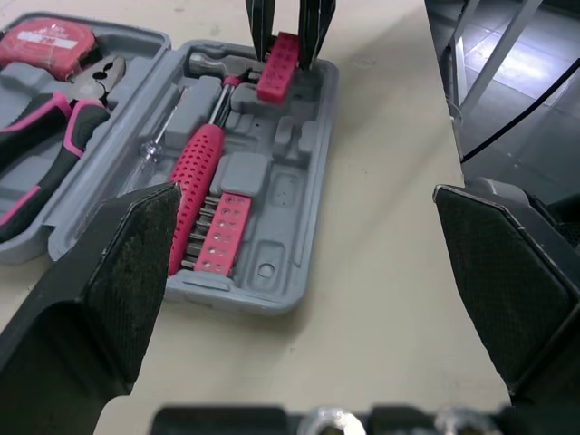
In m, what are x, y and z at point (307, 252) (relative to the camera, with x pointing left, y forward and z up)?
(-0.008, 0.161, -0.016)

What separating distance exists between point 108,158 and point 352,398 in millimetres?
165

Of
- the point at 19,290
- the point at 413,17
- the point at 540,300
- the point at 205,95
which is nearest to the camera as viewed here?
the point at 540,300

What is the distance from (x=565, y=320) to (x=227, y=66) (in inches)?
9.68

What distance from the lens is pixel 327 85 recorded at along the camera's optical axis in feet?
0.80

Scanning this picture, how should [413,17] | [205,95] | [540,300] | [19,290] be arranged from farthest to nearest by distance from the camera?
[413,17], [205,95], [19,290], [540,300]

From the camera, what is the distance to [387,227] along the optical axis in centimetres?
18.4

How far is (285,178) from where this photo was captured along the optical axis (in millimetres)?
198

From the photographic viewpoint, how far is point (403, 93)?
270 millimetres

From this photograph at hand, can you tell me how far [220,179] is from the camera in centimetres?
18.8

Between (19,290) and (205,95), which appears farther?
(205,95)

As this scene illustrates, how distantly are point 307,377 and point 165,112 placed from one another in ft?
0.58

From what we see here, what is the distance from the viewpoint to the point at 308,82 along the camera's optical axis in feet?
0.83

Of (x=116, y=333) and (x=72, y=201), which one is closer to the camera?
(x=116, y=333)

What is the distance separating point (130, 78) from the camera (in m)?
0.24

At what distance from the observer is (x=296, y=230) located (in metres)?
0.17

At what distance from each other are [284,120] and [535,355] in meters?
0.19

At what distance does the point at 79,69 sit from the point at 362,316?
0.25 metres

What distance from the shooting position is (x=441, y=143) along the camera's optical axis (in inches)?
9.11

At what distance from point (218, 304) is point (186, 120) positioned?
0.396 ft

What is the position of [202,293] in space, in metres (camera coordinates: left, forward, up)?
(0.036, 0.146, -0.031)

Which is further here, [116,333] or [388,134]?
[388,134]

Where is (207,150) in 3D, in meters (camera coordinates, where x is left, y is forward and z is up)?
(0.046, 0.195, 0.037)
